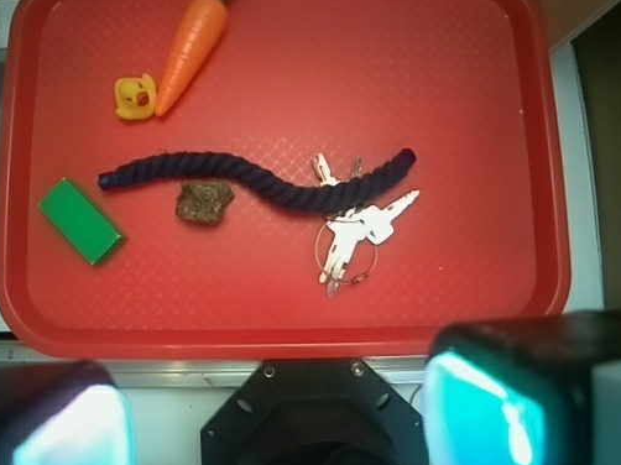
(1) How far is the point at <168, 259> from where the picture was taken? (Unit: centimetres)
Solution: 29.2 cm
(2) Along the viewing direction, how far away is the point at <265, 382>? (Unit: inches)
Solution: 10.8 in
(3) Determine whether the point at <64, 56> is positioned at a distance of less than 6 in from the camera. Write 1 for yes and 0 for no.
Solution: 0
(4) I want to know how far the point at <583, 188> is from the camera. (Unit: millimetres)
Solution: 332 mm
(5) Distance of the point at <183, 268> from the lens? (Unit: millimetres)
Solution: 293 mm
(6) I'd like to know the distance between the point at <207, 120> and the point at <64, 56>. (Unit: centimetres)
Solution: 12.7 cm
